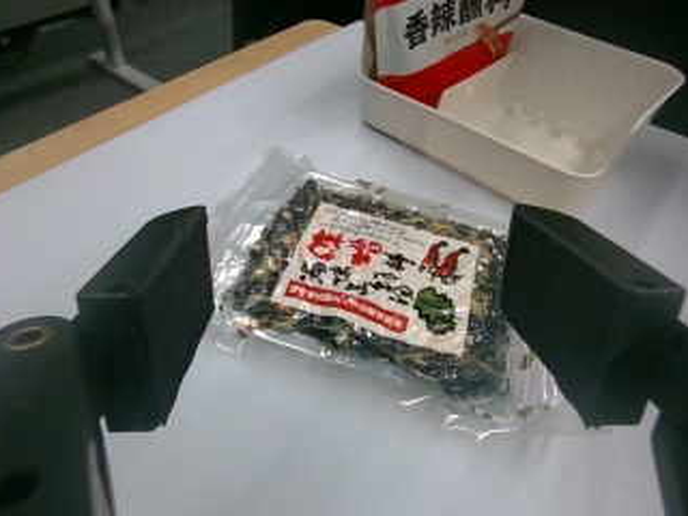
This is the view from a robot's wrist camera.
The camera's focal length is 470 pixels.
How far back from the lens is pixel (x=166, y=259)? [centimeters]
In this image, the depth of pixel (x=166, y=259) is roughly 8 cm.
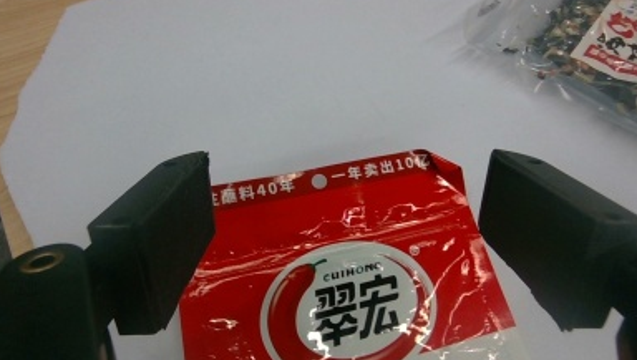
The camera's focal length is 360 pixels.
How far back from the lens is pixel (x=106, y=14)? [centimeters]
In this image, the depth of pixel (x=106, y=14) is roughly 26 cm.
